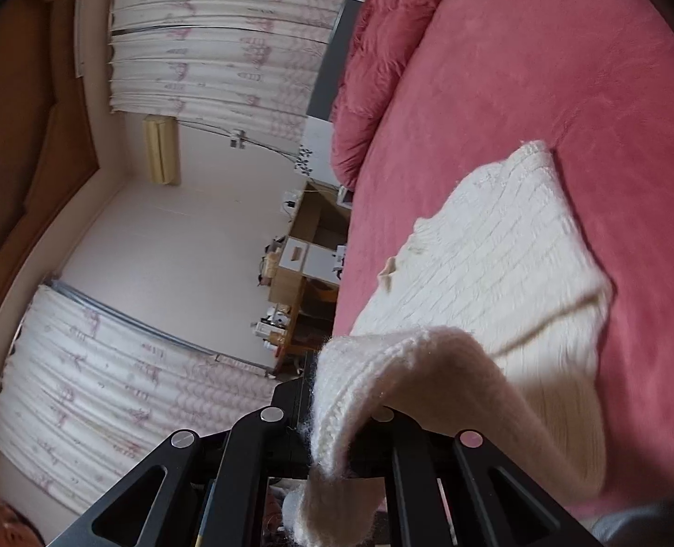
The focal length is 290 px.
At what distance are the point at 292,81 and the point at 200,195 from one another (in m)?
1.61

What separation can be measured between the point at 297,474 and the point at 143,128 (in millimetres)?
2913

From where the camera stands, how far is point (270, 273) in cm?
204.0

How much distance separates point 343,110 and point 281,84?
0.88 m

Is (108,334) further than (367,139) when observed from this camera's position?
Yes

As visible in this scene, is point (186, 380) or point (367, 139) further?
point (186, 380)

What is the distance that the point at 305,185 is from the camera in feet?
7.75

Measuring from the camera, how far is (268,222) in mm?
2705

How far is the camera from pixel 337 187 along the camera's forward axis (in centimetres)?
225.1

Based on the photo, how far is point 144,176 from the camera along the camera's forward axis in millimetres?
2526

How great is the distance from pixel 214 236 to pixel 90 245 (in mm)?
1300

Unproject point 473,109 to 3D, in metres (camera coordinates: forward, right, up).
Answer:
(0.321, 0.192, 0.231)

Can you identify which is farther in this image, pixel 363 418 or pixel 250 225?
pixel 250 225

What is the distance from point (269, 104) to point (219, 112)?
43.4 centimetres

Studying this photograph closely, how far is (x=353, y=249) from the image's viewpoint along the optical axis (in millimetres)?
873

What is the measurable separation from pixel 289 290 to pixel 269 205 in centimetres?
108.2

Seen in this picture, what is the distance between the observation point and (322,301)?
6.244 ft

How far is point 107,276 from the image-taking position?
189.4 cm

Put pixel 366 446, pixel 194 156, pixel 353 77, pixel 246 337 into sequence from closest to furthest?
pixel 366 446
pixel 353 77
pixel 246 337
pixel 194 156

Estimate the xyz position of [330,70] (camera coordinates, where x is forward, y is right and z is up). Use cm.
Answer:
(149.8, -2.9, 129.9)

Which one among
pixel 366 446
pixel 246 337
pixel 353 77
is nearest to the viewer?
pixel 366 446

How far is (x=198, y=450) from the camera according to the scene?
0.06m

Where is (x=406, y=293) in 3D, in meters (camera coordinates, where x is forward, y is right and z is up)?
(0.369, 0.092, -0.025)
